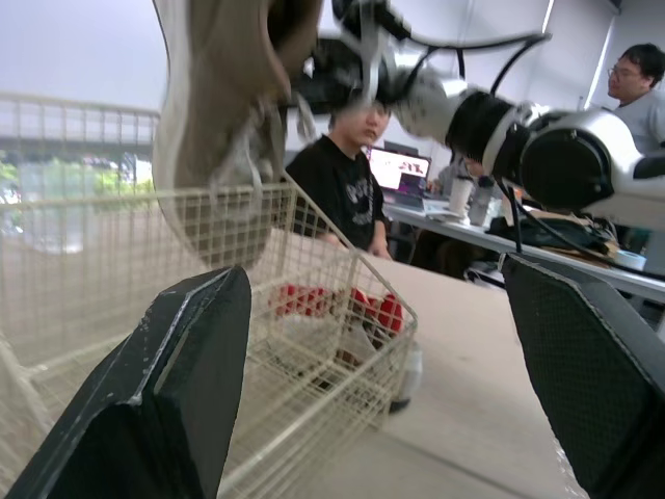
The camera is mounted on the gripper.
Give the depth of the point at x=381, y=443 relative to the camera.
It's 33.3 centimeters away.
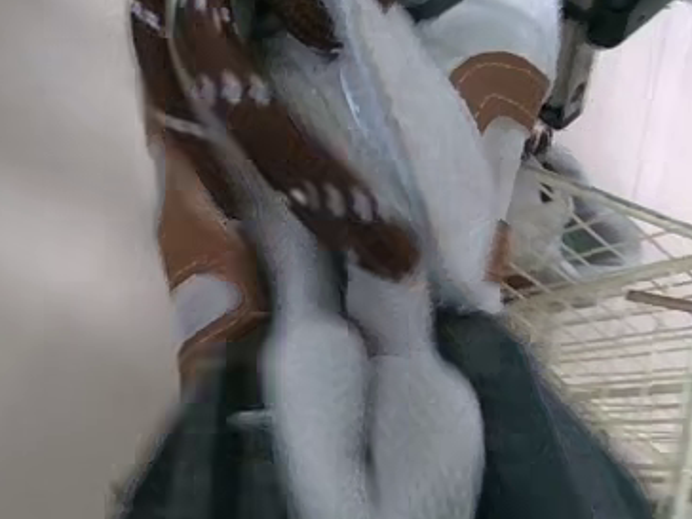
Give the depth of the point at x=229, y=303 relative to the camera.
It's 8.0 centimeters away.
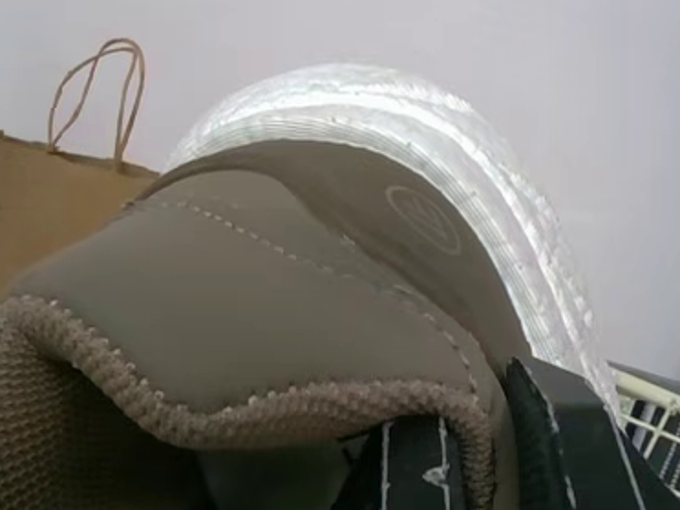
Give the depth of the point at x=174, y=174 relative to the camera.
It's 13.1 centimeters away.
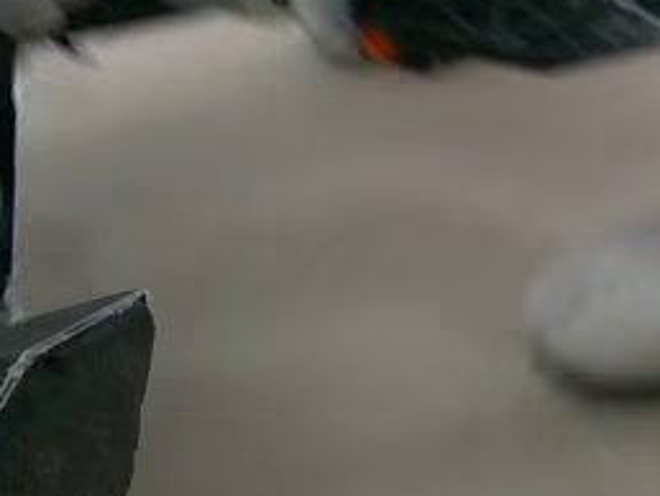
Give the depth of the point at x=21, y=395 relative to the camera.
It's 7.5 centimeters away.
